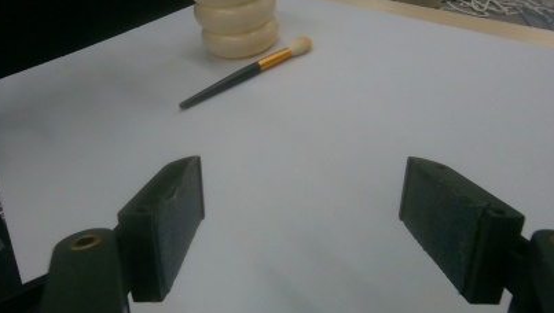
1. Guess how far the spot at column 314, row 210 is from the lens. Use cm.
About 21.3 centimetres
2. Given 20 centimetres, is the holder located at column 237, row 19 nearer the camera than that? Yes or no?
No
3. Tell me how far into the scene the spot at column 211, row 298 sits, measured from the camera. Use cm.
About 17.9 centimetres
4. the camera and the spot at column 36, row 257 less than 40 centimetres apart? Yes or no?
Yes
5. In terms of distance to the camera, which is greater: the spot at column 57, row 28 or the spot at column 476, row 56?
The spot at column 57, row 28
6. What is the depth separation between the spot at column 40, row 132 and the spot at column 473, row 21, the farther of the two, in cm?
About 11.1 centimetres
7. what's the real distance the holder located at column 237, row 19 to the spot at column 473, row 21
Use cm.
About 34.1 centimetres
